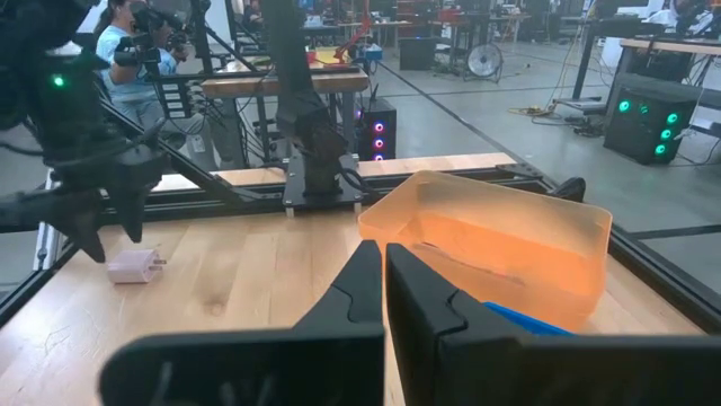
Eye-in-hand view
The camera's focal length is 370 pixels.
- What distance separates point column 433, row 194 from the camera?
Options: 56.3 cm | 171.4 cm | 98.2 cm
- 56.3 cm
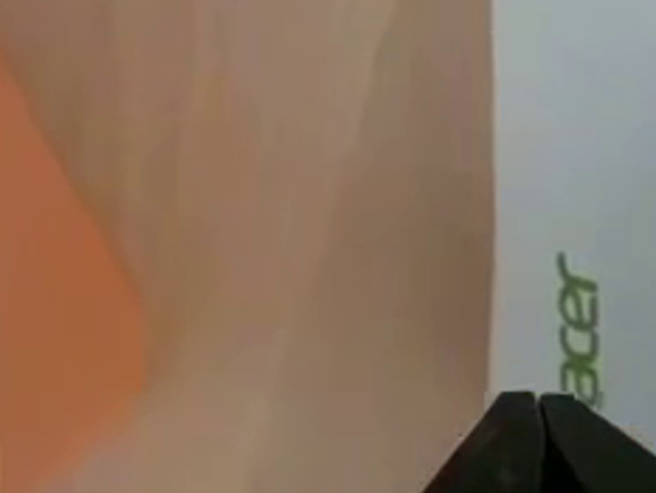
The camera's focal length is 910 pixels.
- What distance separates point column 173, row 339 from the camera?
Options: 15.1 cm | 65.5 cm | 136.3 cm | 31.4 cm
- 15.1 cm
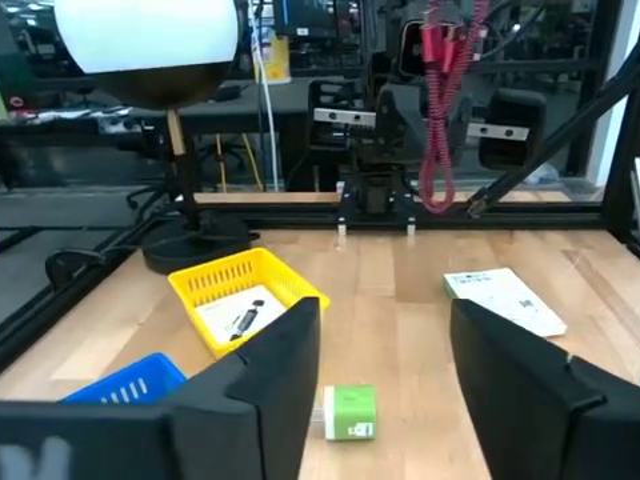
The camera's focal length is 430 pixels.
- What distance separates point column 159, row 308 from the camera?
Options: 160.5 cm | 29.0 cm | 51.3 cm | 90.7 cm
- 51.3 cm
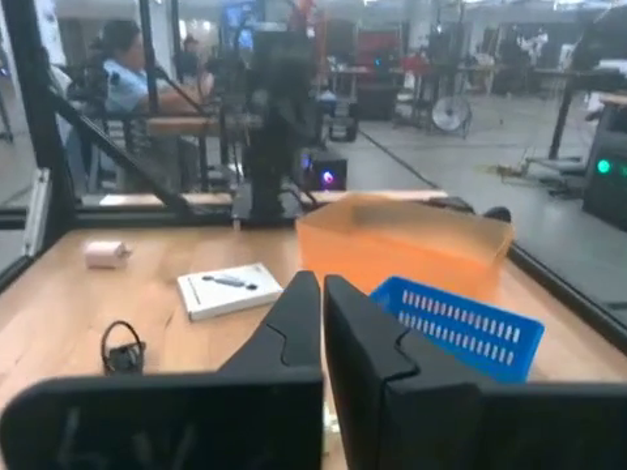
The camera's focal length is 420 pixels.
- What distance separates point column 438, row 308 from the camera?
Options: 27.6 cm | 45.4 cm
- 45.4 cm
